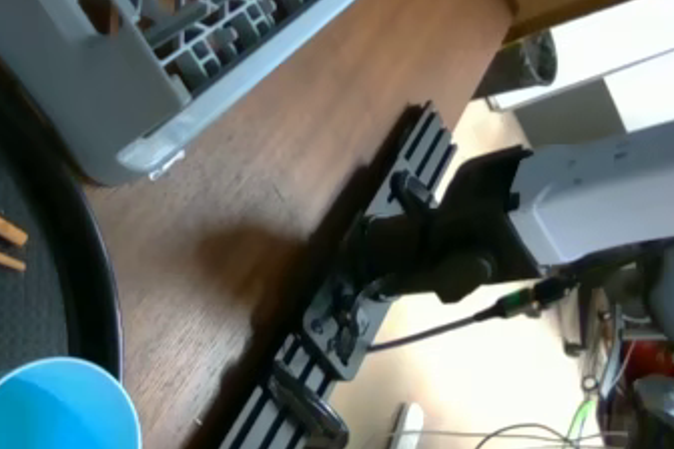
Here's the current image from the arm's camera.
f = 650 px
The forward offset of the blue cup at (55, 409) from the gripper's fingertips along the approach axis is 0.160 m.
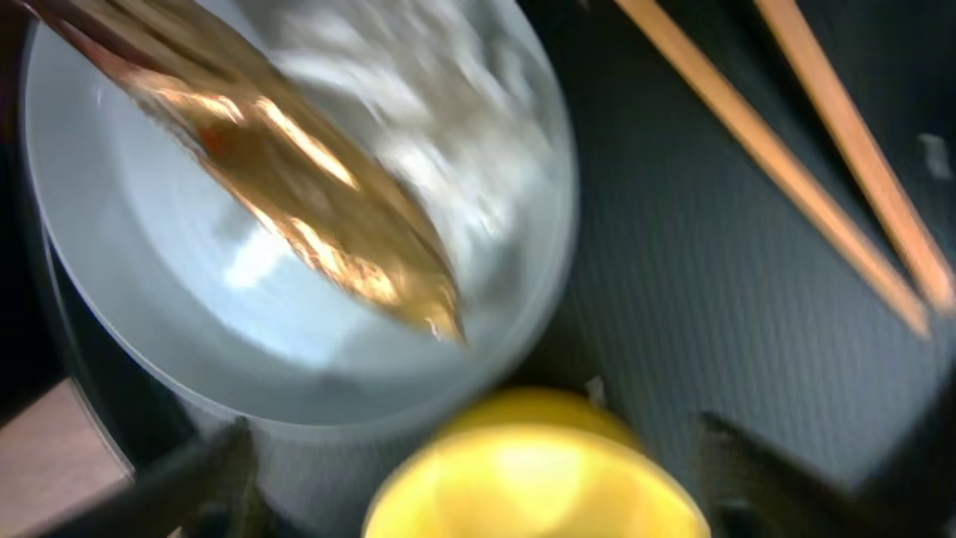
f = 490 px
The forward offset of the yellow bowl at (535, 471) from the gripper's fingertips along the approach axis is 0.079 m.
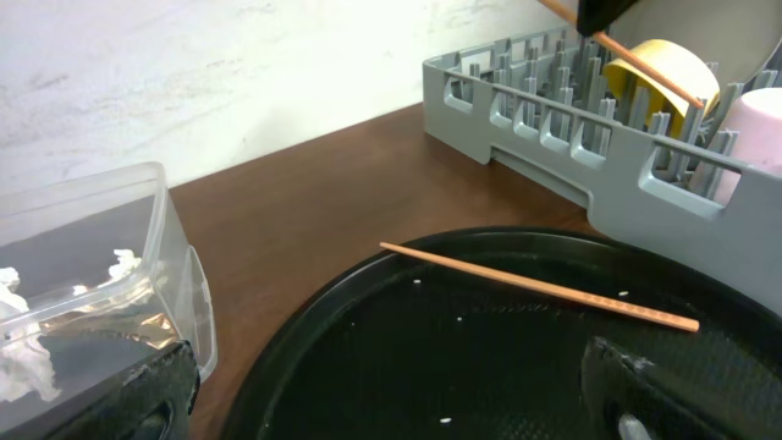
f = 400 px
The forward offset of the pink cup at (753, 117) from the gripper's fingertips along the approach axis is 0.239 m.
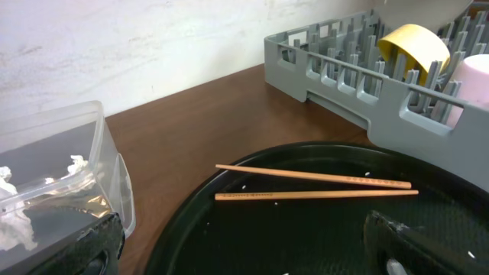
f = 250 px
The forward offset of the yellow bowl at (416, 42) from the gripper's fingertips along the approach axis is 0.350 m.
